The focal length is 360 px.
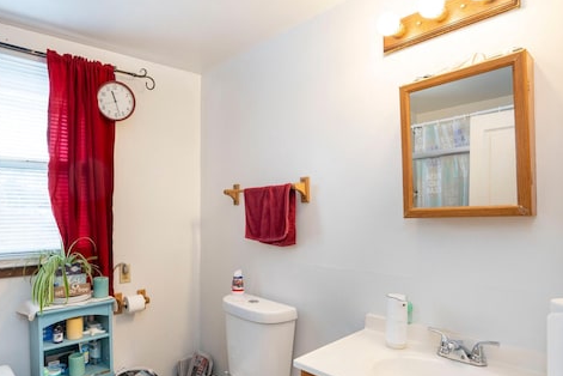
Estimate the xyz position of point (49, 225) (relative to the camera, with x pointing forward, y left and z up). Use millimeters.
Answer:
(1867, 1279, -208)

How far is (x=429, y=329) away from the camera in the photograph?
1.41m

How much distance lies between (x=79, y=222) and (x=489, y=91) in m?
1.96

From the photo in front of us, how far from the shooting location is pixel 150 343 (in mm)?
2212

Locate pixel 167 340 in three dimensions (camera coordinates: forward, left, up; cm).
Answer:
(230, 77, -103)

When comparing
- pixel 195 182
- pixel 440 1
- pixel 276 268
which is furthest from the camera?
pixel 195 182

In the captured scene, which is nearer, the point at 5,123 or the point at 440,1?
the point at 440,1

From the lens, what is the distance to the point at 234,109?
2.33 m

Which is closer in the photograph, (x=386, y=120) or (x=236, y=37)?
(x=386, y=120)

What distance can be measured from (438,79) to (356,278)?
87cm

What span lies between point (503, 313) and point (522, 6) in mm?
1027

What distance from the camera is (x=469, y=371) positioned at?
4.00ft

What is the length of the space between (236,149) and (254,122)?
0.22 m

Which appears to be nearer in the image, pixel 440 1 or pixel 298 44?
pixel 440 1

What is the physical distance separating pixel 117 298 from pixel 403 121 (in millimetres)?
1812

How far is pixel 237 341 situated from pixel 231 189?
3.04ft

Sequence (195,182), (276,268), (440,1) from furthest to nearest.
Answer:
(195,182), (276,268), (440,1)

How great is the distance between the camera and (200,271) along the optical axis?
2.51 m

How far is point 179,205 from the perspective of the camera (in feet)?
8.02

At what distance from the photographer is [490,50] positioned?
137 cm

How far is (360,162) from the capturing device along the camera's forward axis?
1684mm

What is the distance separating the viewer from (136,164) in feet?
7.34

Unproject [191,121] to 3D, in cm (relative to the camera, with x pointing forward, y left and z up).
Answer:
(256, 65, 47)
